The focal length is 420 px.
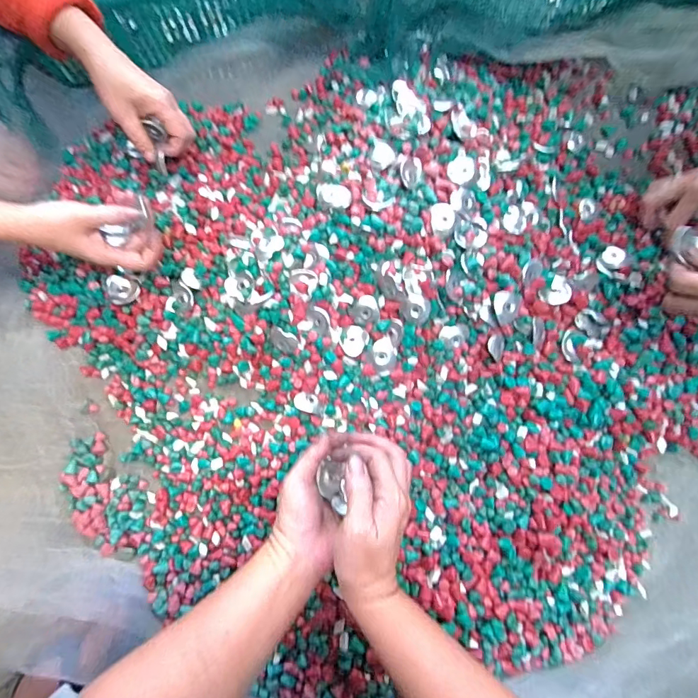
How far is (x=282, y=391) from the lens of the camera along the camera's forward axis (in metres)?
0.515

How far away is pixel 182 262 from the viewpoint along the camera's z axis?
0.532 m

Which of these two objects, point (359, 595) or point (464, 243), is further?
point (464, 243)

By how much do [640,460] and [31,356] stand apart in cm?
76.0

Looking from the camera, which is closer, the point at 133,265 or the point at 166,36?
the point at 133,265

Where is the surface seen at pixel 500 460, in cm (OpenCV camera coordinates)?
(17.2, 12.7, 48.3)

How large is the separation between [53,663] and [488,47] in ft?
2.756

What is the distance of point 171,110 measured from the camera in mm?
487

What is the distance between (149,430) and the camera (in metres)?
0.513

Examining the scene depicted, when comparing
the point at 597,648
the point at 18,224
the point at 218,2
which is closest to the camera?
the point at 18,224

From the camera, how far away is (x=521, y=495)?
480 millimetres

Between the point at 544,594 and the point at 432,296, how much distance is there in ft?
1.154

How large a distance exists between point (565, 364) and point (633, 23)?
1.351ft

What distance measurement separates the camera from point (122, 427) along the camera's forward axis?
20.46 inches

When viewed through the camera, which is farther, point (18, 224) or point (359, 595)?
point (18, 224)

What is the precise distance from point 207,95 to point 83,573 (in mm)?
622

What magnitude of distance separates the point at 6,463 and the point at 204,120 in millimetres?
501

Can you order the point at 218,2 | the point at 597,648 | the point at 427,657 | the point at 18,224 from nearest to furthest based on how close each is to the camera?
the point at 427,657 → the point at 18,224 → the point at 597,648 → the point at 218,2

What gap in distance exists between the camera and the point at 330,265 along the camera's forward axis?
0.496 m

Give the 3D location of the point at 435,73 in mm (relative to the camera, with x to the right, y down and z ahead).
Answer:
(111, -356, 547)

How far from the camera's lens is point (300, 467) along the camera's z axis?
15.13 inches

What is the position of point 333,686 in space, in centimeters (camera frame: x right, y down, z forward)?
(-1.6, 34.3, 43.2)

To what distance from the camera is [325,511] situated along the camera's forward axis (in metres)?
0.389
